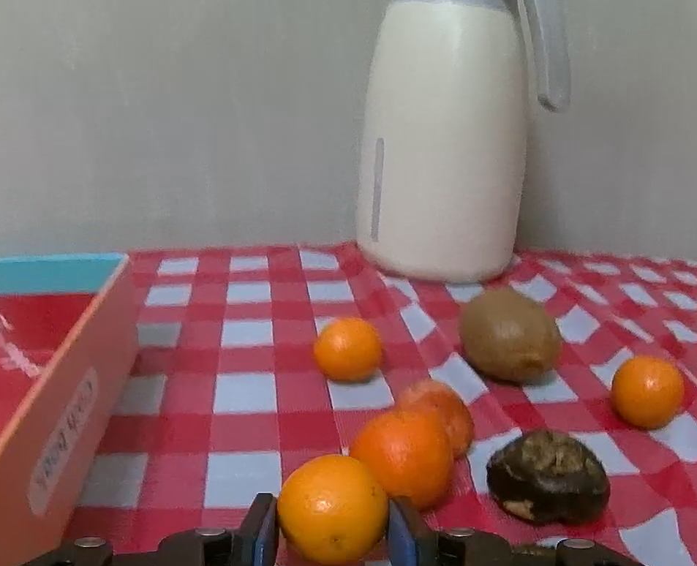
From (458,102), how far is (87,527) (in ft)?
1.063

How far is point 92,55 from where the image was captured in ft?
1.373

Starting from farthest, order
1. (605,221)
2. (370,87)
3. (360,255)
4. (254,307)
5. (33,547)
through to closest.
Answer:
(605,221), (360,255), (370,87), (254,307), (33,547)

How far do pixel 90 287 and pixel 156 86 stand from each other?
0.825 feet

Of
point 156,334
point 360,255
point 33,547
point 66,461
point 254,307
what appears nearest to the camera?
point 33,547

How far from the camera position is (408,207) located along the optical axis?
1.248ft

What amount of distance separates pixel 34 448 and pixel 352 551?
0.326 feet

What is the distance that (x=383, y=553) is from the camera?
6.47 inches

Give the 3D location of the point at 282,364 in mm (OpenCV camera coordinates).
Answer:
(-34, 42, 280)

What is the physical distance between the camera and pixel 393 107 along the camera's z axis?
36.6cm

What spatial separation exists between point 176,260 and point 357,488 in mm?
328

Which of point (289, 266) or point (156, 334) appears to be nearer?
point (156, 334)

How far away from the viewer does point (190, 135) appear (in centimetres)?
46.0

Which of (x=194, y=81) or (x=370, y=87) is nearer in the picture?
(x=370, y=87)

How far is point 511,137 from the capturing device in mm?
371

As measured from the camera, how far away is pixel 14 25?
39.2 centimetres

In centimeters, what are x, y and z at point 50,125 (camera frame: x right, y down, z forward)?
(-26.6, -15.4, 43.2)

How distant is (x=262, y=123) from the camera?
1.531ft

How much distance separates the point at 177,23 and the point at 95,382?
13.82 inches

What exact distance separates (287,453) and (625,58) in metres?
0.514

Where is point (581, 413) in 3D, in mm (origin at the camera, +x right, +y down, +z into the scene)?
(116, 61, 249)

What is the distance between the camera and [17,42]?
398 mm

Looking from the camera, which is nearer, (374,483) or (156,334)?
(374,483)
